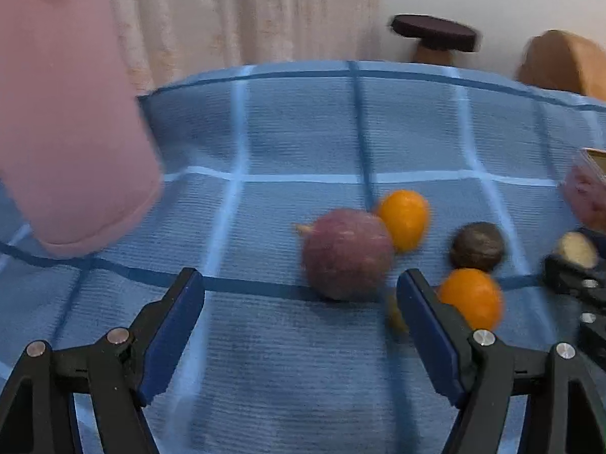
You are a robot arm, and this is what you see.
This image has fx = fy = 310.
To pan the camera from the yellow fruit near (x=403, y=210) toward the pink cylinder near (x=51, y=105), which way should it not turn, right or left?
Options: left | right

right

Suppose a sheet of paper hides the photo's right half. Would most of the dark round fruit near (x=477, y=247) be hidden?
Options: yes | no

yes

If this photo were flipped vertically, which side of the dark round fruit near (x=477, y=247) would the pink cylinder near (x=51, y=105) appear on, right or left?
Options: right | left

left

